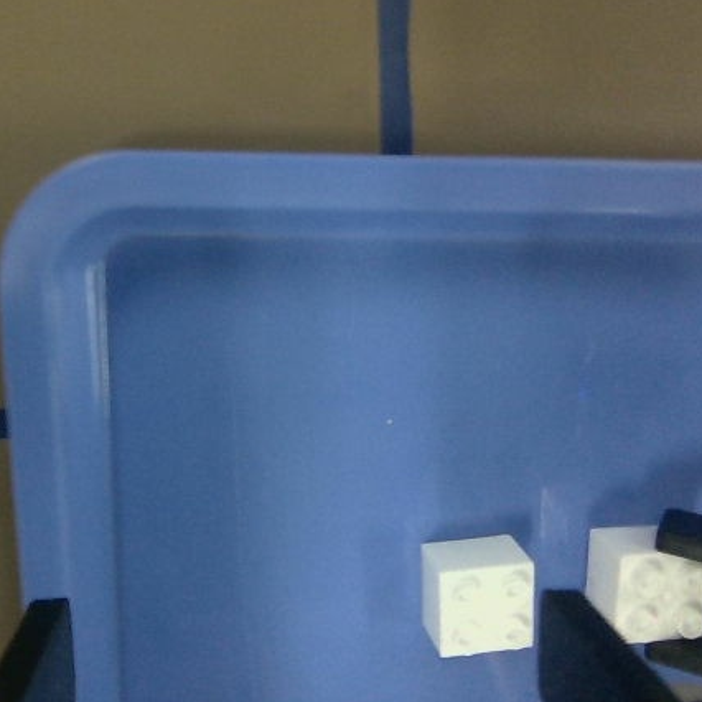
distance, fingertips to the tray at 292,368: 11.2 centimetres
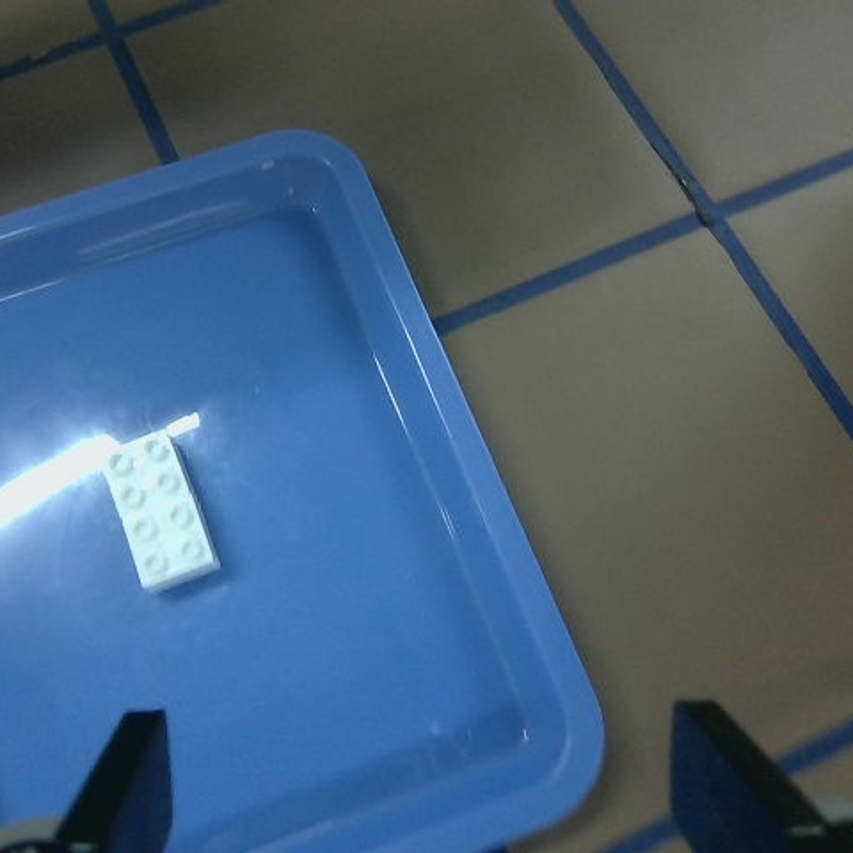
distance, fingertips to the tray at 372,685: 20.0 centimetres
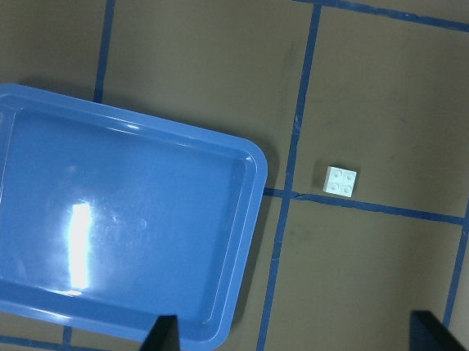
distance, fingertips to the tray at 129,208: 36.1 centimetres
